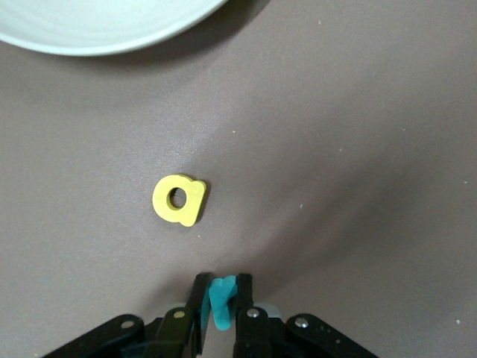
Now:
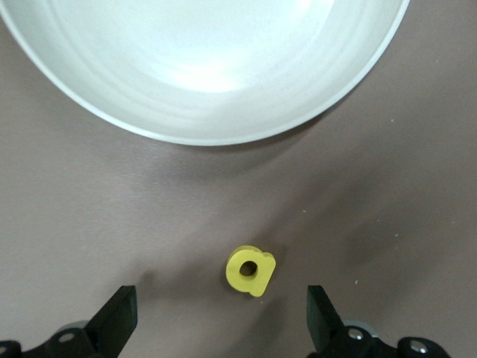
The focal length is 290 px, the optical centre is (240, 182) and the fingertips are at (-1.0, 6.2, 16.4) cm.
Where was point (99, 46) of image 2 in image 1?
out of view
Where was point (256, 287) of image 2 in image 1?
[186, 216]
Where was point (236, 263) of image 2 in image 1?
[162, 191]
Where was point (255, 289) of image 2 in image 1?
[185, 217]
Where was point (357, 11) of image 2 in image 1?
out of view
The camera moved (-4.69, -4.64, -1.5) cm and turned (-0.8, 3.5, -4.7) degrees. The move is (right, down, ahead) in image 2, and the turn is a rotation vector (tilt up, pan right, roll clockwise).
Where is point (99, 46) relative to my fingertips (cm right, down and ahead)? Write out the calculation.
Same point in image 1: out of view, so can't triangulate
Estimated depth ≈ 14.8 cm
Right of the camera = (x − centre x) × depth ÷ focal length = (99 − 240) × 14.8 ÷ 290 = -7.2 cm
Down from the camera = (y − centre y) × depth ÷ focal length = (46 − 182) × 14.8 ÷ 290 = -6.9 cm
Offset = (right, down, depth) − fingertips = (-7.2, -6.9, 14.8) − (-1.0, 6.2, 16.4) = (-6.2, -13.1, -1.6) cm
If I closed now, would that point be between the fingertips? no
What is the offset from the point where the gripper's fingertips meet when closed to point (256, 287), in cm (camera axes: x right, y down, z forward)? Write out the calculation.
Same point in image 1: (186, 216)
Lens distortion: small
Corrected for the turn = (186, 216) rotated by (0.8, -3.5, 4.7) degrees = (165, 207)
Parallax in x = 165 − 256 = -91 px
Pixels from centre = 165 − 240 = -75 px
Depth = (focal length × move right − pixels from centre × move ahead) ÷ parallax = (290 × (-4.69) − (-75) × (-1.5)) ÷ (-91) = (-1360.1 − 112.5) ÷ (-91) = -1472.6 ÷ (-91) = 16.2 cm
Right of the camera = (x − centre x) × depth ÷ focal length = (256 − 240) × 16.2 ÷ 290 = 0.9 cm
Down from the camera = (y − centre y) × depth ÷ focal length = (287 − 182) × 16.2 ÷ 290 = 5.9 cm
Offset = (right, down, depth) − fingertips = (0.9, 5.9, 16.2) − (-1.0, 6.2, 16.4) = (1.9, -0.3, -0.2) cm
If I closed now, would that point be between the fingertips? yes
